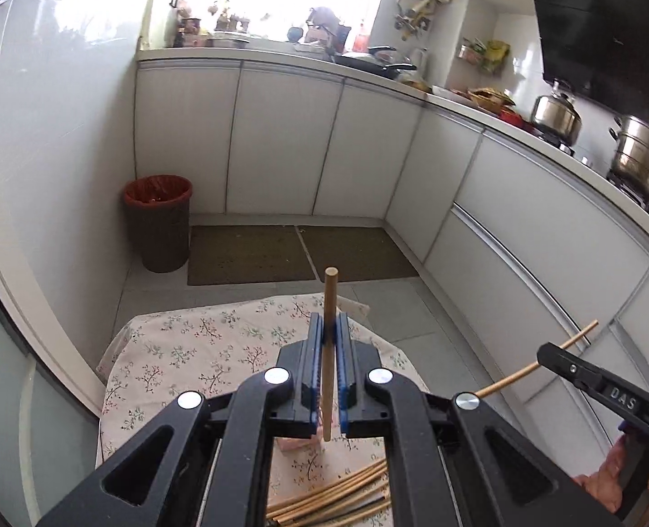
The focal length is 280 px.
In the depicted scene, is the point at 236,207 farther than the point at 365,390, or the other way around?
the point at 236,207

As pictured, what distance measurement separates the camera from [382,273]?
1.232m

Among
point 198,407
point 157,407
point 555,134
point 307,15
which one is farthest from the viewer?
point 307,15

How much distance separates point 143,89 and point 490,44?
5.996ft

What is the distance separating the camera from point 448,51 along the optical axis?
1.151m

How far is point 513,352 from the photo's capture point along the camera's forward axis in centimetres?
74.2

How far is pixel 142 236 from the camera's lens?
81.9 centimetres

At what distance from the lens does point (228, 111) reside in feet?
2.899

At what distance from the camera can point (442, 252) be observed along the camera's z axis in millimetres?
1075

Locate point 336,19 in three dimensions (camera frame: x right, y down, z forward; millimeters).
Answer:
(53, -1208, 990)

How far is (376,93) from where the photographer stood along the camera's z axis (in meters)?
0.991

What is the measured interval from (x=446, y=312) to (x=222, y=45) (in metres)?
1.614

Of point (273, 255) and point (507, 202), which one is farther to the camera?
point (273, 255)

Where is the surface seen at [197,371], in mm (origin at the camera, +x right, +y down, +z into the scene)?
(-227, 194, 437)

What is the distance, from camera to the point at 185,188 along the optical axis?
35.48 inches

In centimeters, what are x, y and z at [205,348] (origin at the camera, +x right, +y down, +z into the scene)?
(-22.4, 16.0, 47.4)

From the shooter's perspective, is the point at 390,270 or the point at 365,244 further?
the point at 365,244

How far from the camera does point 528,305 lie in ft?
2.285

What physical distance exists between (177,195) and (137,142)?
287 mm

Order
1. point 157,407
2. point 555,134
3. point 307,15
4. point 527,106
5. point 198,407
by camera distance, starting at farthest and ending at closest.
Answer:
point 527,106 > point 307,15 > point 555,134 > point 157,407 > point 198,407

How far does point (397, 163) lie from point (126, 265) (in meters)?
1.267

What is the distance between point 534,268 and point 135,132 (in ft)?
4.788

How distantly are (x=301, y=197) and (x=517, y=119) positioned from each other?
1.060 meters
